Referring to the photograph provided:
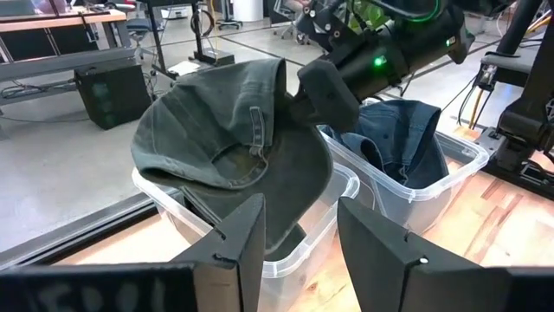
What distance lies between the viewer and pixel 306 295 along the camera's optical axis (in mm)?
377

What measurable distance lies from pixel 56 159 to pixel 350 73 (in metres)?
2.536

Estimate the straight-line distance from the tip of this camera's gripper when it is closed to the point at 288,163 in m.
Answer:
0.209

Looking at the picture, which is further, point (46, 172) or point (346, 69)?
point (46, 172)

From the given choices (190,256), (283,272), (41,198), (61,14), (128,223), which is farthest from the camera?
(61,14)

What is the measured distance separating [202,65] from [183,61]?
0.365 m

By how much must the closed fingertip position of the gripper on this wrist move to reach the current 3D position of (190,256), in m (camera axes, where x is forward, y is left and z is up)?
(-0.049, 0.030, -0.002)

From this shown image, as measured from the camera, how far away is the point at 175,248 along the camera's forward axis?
439 mm

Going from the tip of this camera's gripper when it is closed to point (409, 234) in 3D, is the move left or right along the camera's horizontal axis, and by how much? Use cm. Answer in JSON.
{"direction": "right", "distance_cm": 2.4}

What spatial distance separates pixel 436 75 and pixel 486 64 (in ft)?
10.142

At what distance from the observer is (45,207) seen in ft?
5.582

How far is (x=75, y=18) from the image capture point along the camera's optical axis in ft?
7.314

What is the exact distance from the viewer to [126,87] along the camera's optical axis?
7.845ft

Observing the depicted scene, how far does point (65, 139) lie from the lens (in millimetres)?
2318

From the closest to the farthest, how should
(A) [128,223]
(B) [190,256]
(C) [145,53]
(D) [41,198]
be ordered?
(B) [190,256]
(A) [128,223]
(D) [41,198]
(C) [145,53]

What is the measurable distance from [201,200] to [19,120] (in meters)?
3.291

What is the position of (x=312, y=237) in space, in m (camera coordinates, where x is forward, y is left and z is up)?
(0.274, -0.033, -0.078)

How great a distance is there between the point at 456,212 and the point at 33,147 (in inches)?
112.97

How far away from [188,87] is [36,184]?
222.4 centimetres

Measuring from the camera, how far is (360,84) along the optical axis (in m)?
0.264

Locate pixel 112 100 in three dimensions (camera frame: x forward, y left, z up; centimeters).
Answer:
(235.4, 141.7, 49.3)

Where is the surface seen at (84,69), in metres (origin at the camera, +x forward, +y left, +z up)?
(2.230, 1.569, 0.712)

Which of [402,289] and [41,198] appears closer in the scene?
[402,289]

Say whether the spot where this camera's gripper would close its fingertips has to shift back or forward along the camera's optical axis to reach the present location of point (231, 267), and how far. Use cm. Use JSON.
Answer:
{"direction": "back", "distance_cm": 5.3}

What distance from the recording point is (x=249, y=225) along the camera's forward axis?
0.077 meters

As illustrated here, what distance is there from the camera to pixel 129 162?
2073 millimetres

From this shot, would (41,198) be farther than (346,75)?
Yes
